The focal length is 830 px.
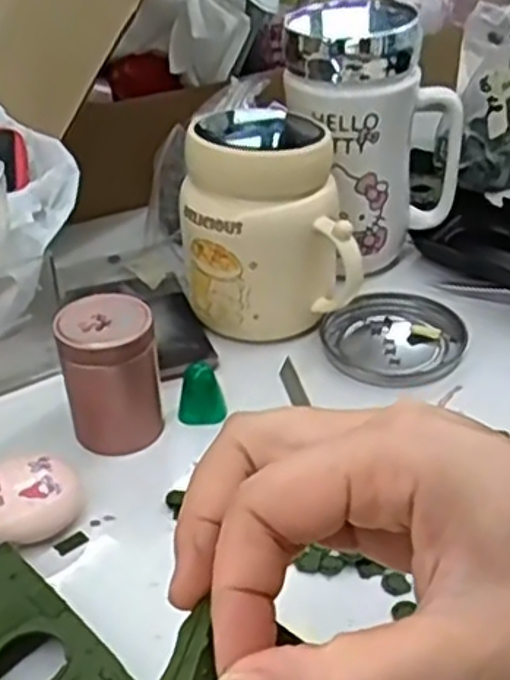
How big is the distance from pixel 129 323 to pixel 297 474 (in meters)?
0.207

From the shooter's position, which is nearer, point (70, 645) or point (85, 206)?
point (70, 645)

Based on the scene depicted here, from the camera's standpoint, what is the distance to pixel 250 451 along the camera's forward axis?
0.213 meters

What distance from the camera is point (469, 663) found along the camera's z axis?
166 millimetres

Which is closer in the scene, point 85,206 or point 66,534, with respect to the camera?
point 66,534

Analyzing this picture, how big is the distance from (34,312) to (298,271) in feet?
0.457

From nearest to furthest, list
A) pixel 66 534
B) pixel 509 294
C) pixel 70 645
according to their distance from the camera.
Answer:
pixel 70 645 < pixel 66 534 < pixel 509 294

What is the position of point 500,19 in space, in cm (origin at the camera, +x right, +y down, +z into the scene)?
(18.1, -23.4, 64.8)

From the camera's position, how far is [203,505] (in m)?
0.210

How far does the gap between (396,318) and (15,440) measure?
0.222 metres

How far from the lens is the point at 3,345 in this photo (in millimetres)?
436

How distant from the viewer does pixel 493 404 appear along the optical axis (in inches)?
16.78

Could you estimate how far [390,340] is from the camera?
1.557 ft

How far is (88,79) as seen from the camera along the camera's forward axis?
0.484m

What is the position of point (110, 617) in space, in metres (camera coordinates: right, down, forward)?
(-0.060, 0.114, 0.332)

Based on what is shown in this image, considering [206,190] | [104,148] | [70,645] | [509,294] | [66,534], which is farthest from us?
[104,148]

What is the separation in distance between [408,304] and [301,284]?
0.240ft

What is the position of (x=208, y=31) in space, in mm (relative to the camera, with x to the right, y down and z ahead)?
(-31, -201, 578)

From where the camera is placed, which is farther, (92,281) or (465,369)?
(92,281)

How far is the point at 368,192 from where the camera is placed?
495mm

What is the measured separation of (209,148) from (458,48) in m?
0.335

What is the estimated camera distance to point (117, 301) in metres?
0.395

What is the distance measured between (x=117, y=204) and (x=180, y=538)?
43.8 centimetres
